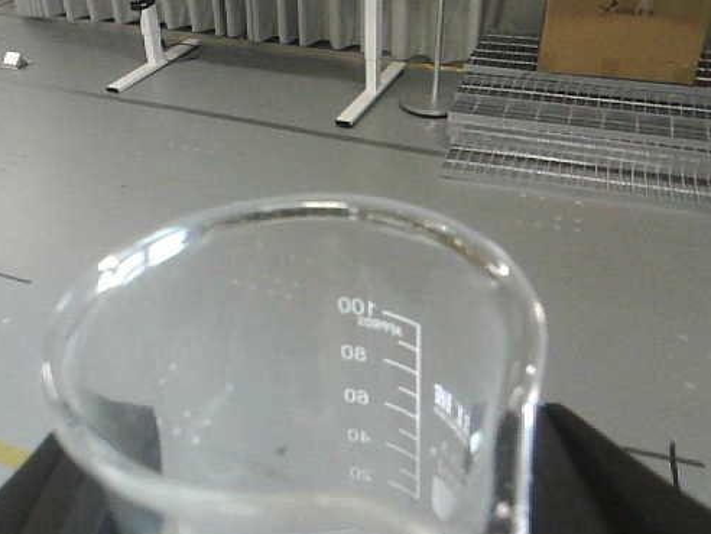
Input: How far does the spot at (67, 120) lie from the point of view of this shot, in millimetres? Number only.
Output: 2707
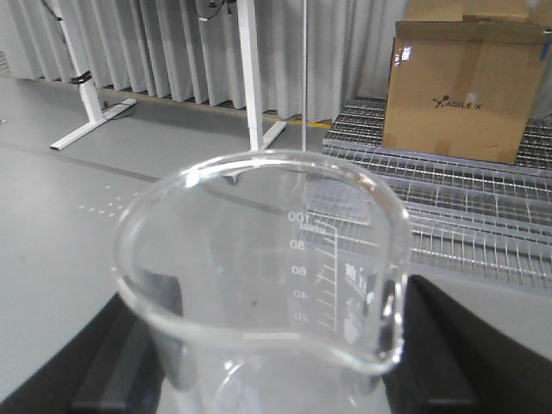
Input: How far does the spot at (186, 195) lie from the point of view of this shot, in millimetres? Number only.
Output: 132
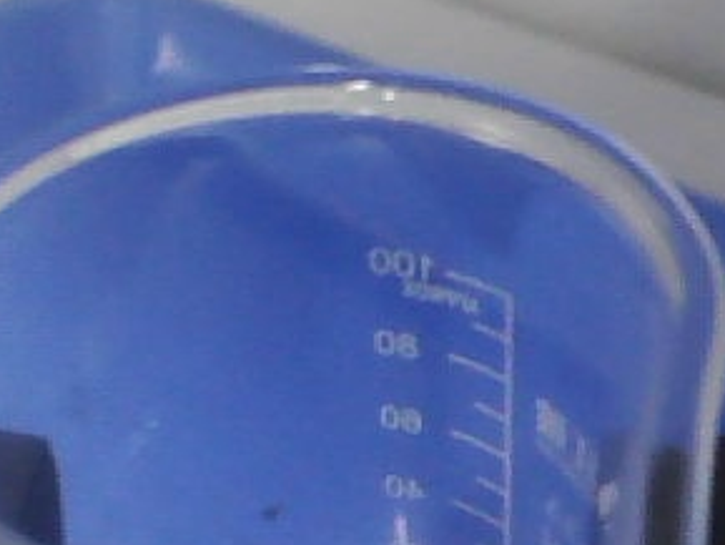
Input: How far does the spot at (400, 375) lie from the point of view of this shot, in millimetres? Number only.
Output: 134
